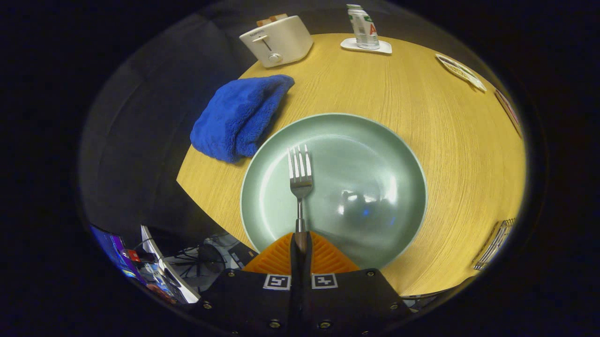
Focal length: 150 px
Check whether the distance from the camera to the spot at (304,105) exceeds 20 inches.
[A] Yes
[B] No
[B] No
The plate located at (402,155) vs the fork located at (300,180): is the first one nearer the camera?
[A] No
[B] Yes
[B] Yes
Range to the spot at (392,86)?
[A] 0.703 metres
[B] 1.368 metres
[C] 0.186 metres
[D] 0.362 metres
[C] 0.186 metres
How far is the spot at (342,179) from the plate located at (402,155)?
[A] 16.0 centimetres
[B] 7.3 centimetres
[B] 7.3 centimetres
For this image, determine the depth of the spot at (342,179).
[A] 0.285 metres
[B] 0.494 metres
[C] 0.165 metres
[C] 0.165 metres
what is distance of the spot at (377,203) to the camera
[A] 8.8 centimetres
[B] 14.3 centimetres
[B] 14.3 centimetres
